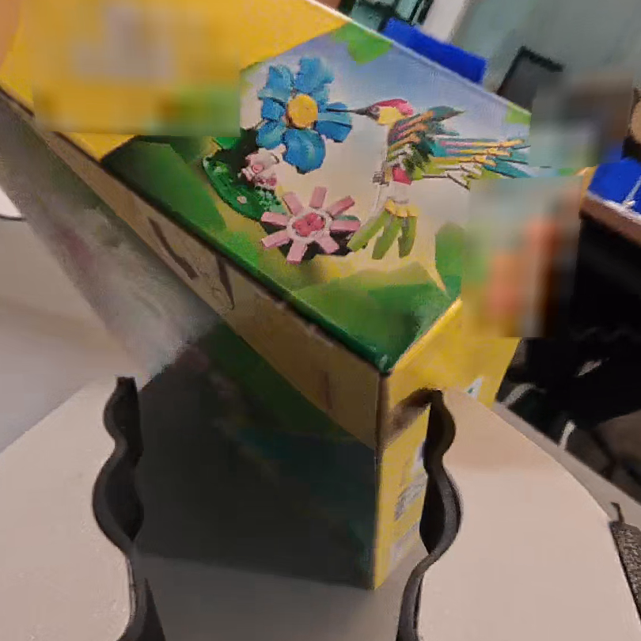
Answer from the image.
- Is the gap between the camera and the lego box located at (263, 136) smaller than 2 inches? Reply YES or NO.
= NO
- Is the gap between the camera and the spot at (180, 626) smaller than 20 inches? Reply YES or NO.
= YES
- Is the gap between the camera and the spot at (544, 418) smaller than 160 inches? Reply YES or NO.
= YES
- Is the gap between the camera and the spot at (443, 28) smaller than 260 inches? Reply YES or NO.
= YES
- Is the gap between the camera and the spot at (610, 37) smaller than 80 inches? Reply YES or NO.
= NO
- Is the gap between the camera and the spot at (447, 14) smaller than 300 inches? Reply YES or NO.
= YES
